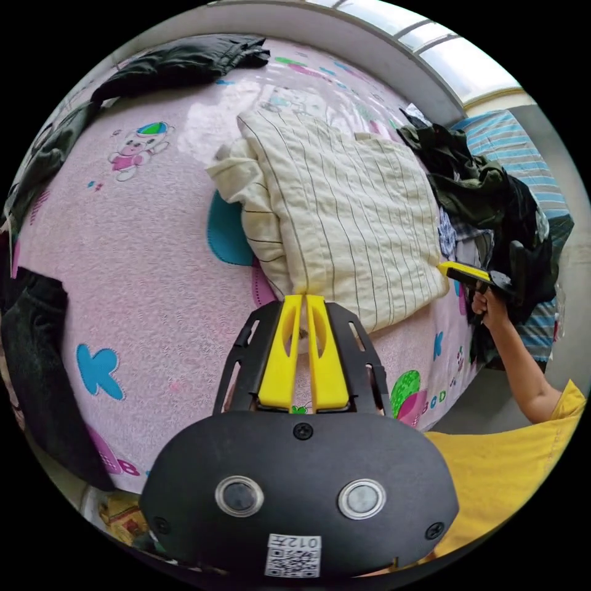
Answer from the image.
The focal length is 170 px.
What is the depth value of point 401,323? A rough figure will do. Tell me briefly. Roughly 279 millimetres.
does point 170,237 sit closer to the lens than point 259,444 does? Nope.
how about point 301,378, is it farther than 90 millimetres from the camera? Yep.
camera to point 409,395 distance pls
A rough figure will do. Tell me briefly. Depth: 294 millimetres.
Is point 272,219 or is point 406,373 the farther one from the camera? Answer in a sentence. Point 406,373 is the farther one.
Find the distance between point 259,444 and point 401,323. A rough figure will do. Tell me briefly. Roughly 310 millimetres.
